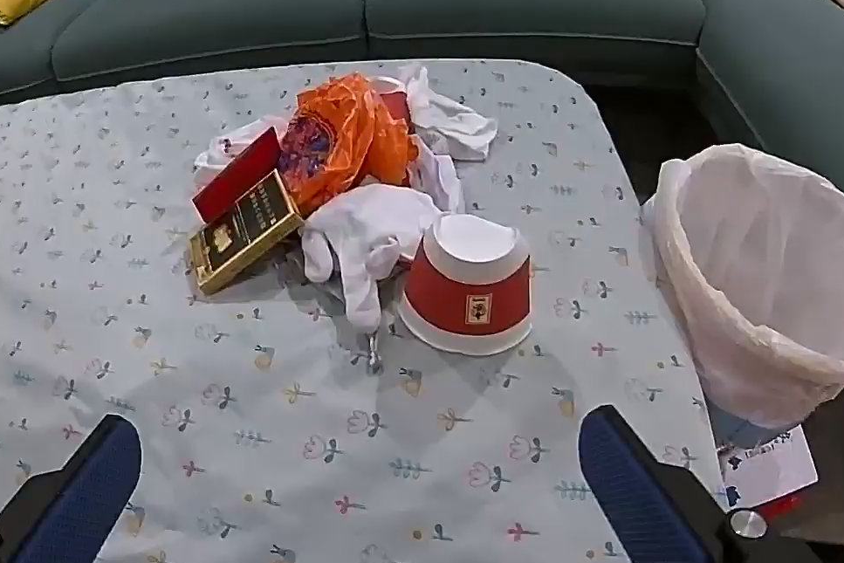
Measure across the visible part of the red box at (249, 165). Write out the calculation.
Real size ≈ 9.0 cm
Endpoints: (200, 215), (277, 138)
Size in the image = √((277 − 200)² + (215 − 138)²) = 109 px
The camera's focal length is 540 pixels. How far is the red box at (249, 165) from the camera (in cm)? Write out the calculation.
Depth = focal length × real size ÷ size in the image = 540 × 9.0 ÷ 109 = 44.6 cm
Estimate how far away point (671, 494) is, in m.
0.07
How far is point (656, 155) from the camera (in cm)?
110.7
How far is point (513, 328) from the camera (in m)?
0.32
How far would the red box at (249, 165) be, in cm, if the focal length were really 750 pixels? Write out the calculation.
Depth = focal length × real size ÷ size in the image = 750 × 9.0 ÷ 109 = 61.9 cm
